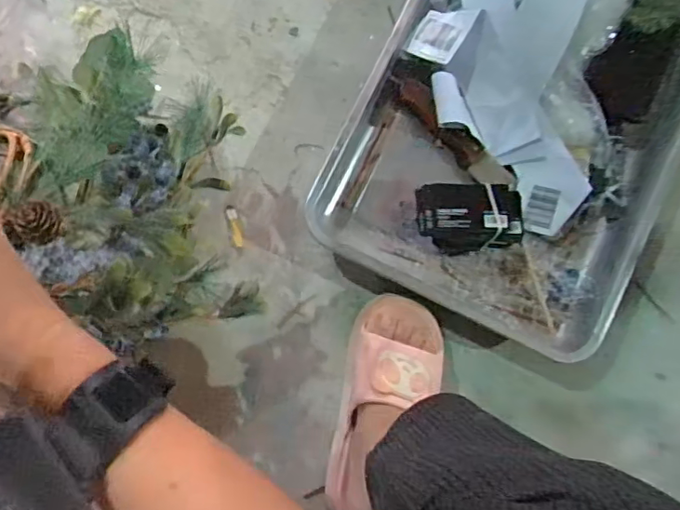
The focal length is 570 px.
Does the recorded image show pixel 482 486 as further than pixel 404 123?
No

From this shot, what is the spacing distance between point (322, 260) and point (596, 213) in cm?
33.4

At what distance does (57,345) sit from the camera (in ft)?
0.884

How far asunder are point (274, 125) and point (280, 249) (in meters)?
0.148

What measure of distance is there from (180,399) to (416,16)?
0.513 m

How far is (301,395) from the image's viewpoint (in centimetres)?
65.2

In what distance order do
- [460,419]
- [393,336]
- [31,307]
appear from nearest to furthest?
[31,307] < [460,419] < [393,336]

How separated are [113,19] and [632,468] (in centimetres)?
91.8

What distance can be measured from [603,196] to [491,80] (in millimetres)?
194

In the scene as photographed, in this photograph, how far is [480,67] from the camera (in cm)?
66.6

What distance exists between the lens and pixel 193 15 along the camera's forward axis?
0.675 m

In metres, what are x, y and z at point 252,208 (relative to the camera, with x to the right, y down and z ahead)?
(-0.103, -0.054, 0.662)

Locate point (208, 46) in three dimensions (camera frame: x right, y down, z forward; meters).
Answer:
(-0.158, -0.250, 0.673)

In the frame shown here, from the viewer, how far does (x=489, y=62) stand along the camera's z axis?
0.662 m

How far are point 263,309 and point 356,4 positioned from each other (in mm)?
384

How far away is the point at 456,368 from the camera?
69.2cm

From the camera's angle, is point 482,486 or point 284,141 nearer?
point 482,486

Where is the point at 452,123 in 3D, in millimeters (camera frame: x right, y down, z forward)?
(121, -143, 628)

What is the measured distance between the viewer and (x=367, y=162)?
67.1 cm

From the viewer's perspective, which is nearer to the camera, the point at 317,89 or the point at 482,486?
the point at 482,486

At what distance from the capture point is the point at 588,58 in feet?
2.176

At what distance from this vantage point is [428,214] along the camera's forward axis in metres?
0.608

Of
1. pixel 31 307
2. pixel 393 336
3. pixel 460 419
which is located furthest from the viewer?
pixel 393 336
